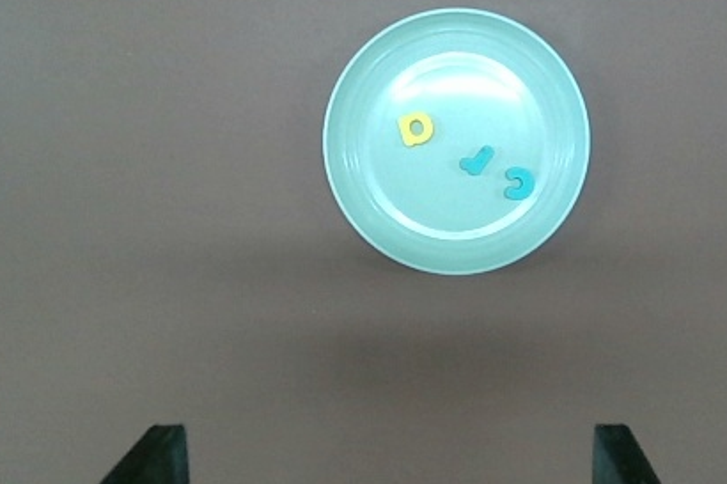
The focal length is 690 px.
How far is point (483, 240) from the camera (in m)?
0.529
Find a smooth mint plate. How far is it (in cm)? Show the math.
Pixel: (456, 119)
Edges: (363, 48), (549, 235)
Apparent span = √((549 - 363)² + (235 - 48)²) = 264 px
Actual span ≈ 19.6 cm
Depth = focal length × actual span / apparent span = 690 × 19.6 / 264 = 51.2 cm
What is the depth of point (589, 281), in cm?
54.3
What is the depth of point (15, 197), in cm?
54.0
